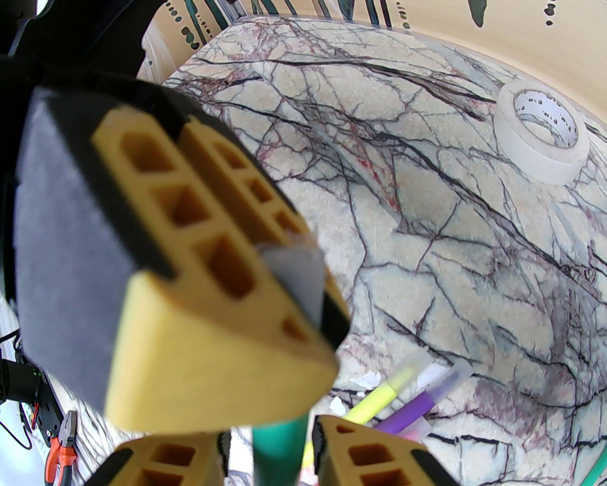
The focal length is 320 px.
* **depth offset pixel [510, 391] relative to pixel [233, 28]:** -35.4 cm
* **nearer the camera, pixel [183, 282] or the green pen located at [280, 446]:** pixel [183, 282]
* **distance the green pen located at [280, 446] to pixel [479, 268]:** 21.2 cm
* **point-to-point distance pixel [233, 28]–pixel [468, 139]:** 49.9 cm
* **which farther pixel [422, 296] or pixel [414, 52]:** pixel [414, 52]
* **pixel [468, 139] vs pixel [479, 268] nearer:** pixel [479, 268]
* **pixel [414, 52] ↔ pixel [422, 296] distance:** 31.5 cm
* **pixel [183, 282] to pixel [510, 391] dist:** 24.7 cm
